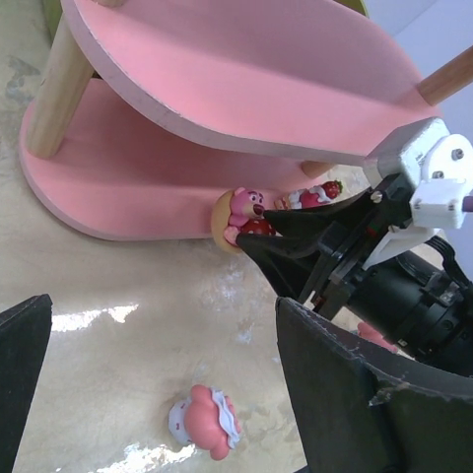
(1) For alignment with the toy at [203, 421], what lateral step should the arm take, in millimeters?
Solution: Right by 25 mm.
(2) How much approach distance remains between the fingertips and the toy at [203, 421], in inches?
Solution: 0.6 in.
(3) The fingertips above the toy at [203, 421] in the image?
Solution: Yes.
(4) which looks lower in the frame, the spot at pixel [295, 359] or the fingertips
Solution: The spot at pixel [295, 359].
